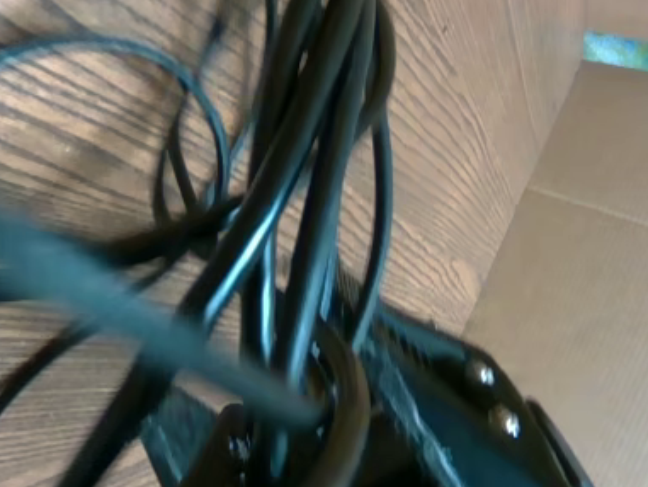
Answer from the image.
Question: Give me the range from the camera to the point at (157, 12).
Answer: The point at (157, 12) has a depth from the camera of 17.8 centimeters.

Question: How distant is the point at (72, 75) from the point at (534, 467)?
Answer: The 3D distance between the point at (534, 467) and the point at (72, 75) comes to 16.0 centimeters.

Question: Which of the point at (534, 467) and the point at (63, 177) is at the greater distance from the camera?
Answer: Between the point at (63, 177) and the point at (534, 467), the one that lies farther from the camera is the point at (63, 177).

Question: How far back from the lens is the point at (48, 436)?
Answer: From the lens, the point at (48, 436) is about 20.6 centimeters away.

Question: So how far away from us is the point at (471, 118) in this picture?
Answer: The camera's distance to the point at (471, 118) comes out to 51.4 centimeters.

